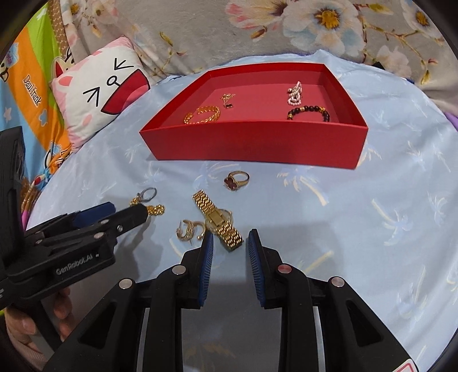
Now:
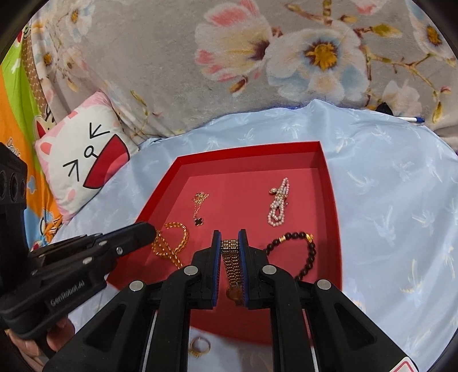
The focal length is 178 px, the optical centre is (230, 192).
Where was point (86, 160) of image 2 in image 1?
[108, 87]
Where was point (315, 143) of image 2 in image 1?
[320, 65]
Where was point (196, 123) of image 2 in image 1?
[216, 63]
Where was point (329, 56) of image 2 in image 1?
[333, 19]
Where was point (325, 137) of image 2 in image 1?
hidden
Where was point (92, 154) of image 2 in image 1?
[114, 82]
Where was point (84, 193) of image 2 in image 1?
[101, 117]
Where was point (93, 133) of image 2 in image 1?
[118, 66]
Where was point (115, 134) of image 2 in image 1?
[138, 69]
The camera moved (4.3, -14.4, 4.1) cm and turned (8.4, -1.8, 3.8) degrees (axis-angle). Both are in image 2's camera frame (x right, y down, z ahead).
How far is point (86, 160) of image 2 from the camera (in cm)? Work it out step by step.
Same point in image 1: (108, 87)
Lens distortion: too large to triangulate
Depth by eye ≈ 39.4 cm
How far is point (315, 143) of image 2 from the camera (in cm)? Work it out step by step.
Same point in image 1: (320, 65)
Lens distortion: too large to triangulate
Depth by eye ≈ 22.2 cm
